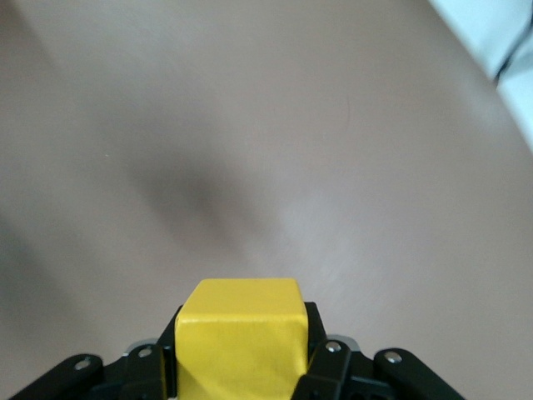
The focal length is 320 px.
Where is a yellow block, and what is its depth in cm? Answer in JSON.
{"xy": [241, 328], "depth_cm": 12.1}
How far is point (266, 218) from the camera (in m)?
0.336
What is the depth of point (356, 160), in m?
0.339
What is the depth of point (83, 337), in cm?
33.1
